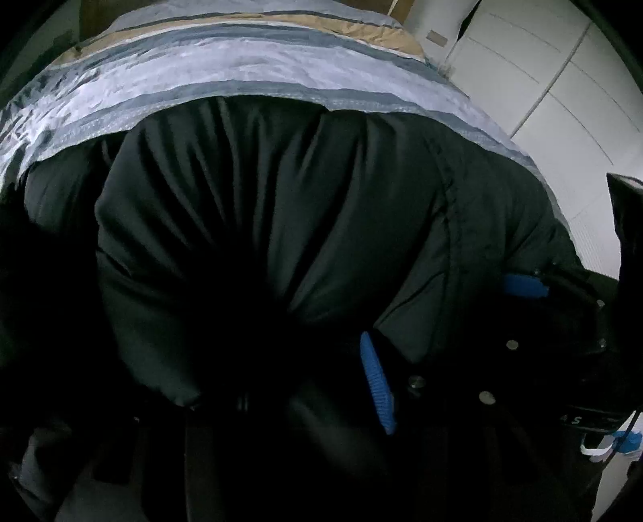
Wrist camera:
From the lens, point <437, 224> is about 11 cm away.
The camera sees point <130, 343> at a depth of 7 cm.
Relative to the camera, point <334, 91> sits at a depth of 28 cm.
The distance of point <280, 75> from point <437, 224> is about 33 cm.
